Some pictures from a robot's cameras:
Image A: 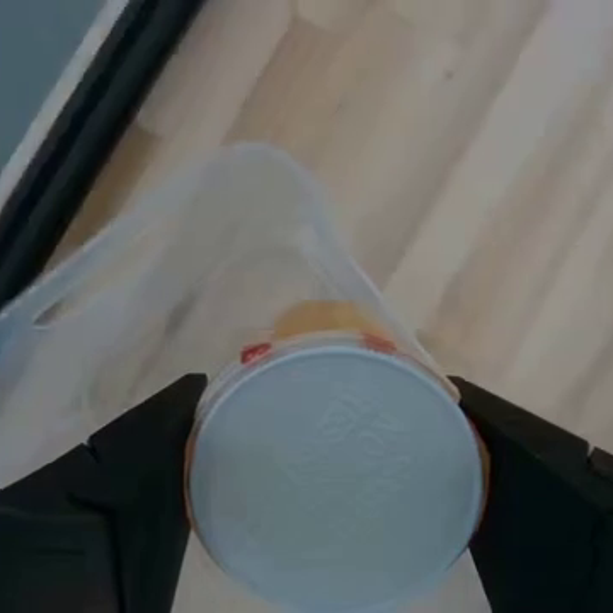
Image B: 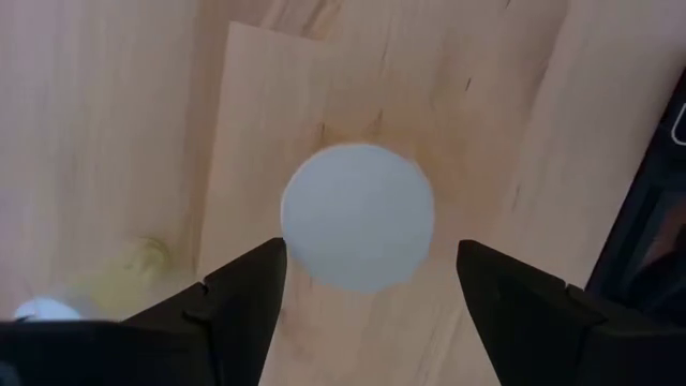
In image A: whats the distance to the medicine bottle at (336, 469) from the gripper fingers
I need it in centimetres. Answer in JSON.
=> {"answer_cm": 3.0}
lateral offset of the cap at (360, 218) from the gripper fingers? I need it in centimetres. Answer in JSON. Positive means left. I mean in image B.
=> {"left_cm": 0.6}
